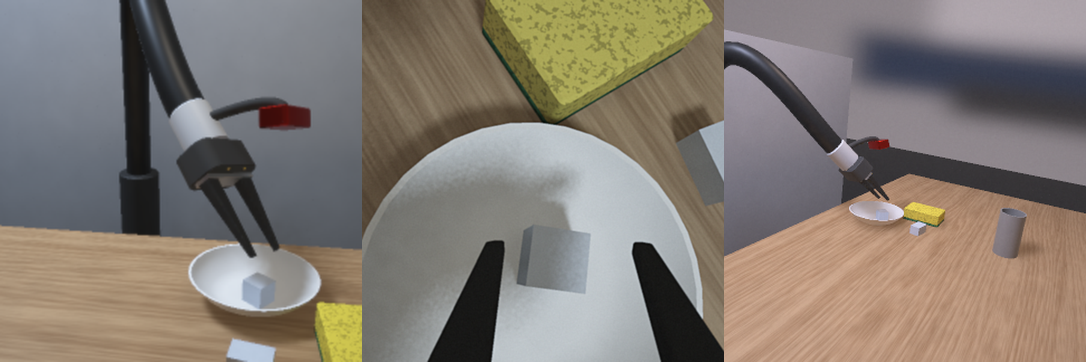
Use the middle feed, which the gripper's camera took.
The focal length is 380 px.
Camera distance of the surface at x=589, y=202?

Estimated at 0.208 metres.

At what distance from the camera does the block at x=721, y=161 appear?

I'd say 0.216 metres.

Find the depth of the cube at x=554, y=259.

0.176 metres, roughly.

